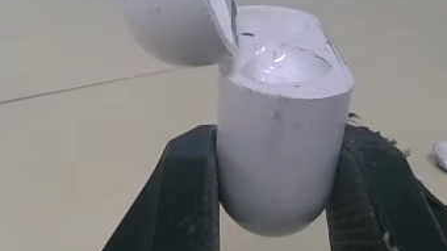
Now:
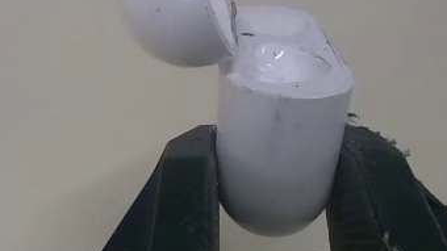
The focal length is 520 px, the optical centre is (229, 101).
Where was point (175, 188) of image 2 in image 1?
on the gripper
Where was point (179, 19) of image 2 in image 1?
moved
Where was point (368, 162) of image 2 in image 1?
on the gripper
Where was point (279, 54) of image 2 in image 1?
moved
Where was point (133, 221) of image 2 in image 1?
on the gripper
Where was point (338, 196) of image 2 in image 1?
on the gripper
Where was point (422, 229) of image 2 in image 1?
on the gripper
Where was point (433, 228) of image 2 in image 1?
on the gripper
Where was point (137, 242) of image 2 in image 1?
on the gripper
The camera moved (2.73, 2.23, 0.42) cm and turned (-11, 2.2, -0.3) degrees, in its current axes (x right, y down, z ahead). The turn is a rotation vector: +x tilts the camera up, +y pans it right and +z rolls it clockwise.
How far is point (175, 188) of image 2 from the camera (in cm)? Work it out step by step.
In image 1: it moves with the camera, so can't triangulate
Depth ≈ 7.2 cm
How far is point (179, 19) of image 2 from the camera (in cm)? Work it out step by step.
In image 1: it moved, so can't triangulate
Depth ≈ 7.3 cm
